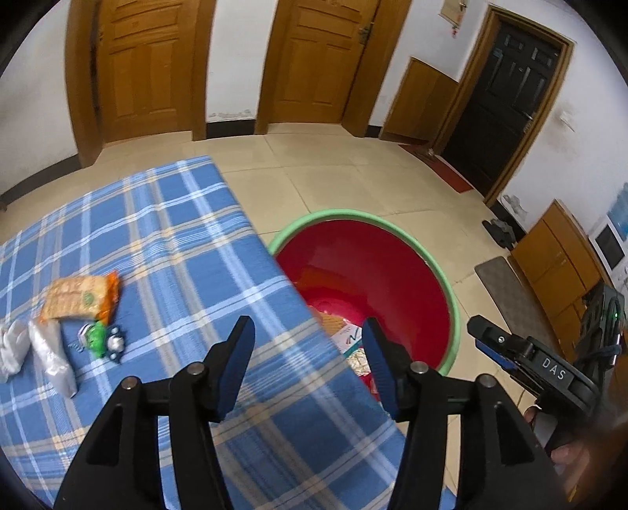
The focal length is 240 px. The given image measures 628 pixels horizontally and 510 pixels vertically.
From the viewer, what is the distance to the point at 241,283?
0.20 meters

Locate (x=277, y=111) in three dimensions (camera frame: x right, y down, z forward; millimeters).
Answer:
(-270, -1204, 1678)

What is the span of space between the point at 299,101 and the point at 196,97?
880mm

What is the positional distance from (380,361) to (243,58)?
1664mm

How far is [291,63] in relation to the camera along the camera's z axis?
1.37 meters

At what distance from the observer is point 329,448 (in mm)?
130

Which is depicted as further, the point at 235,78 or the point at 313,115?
the point at 313,115

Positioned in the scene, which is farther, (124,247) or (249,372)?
(124,247)

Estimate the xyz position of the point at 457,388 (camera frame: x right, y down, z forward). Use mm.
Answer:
(52, 46, 65)

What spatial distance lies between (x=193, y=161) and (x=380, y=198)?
1219 millimetres

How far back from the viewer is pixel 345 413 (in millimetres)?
149

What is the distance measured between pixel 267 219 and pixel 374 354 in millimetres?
1000

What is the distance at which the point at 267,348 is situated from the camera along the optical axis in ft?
0.56

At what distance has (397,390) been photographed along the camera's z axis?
69 millimetres

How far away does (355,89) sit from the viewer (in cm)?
171.1

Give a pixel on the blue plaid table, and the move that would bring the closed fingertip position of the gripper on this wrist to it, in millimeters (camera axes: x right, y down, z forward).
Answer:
[165, 243], offset (-143, -50, 76)

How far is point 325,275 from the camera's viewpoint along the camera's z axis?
412 mm

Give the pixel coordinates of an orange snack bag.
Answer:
(79, 298)

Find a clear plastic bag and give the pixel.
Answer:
(51, 353)

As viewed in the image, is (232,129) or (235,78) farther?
(232,129)

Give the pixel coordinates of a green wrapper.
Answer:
[96, 337]
